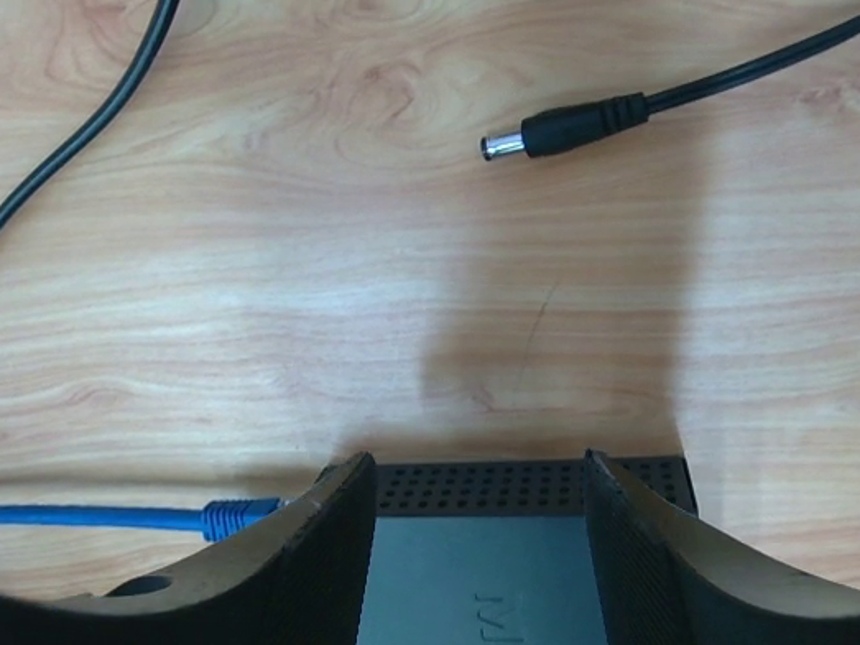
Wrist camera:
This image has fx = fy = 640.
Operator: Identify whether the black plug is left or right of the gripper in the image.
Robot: Right, as far as I can tell.
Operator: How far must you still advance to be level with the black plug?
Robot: 1.6 inches in the pointing direction.
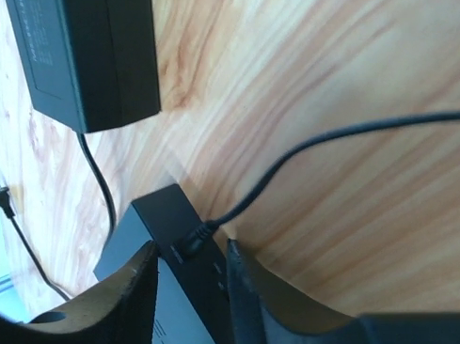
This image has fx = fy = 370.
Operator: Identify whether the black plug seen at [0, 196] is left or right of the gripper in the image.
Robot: Left, as far as I can tell.
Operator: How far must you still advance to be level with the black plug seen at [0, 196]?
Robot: 9.9 inches in the pointing direction.
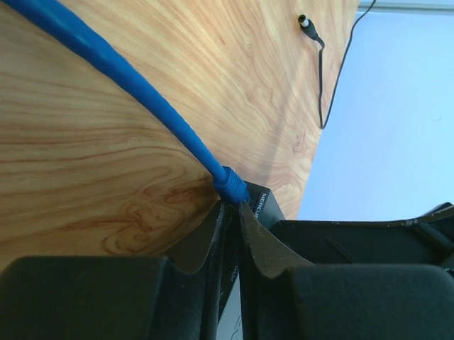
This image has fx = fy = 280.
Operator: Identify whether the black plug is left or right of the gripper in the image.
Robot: Right, as far as I can tell.
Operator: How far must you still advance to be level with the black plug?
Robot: 5.3 inches in the pointing direction.
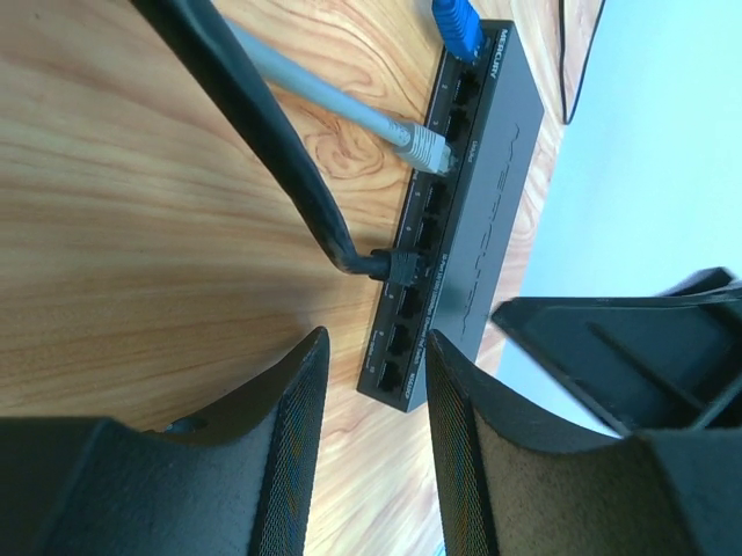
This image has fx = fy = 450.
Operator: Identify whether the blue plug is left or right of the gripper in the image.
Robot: Right, as far as I can tell.
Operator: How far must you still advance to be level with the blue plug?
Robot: 3.2 inches in the pointing direction.
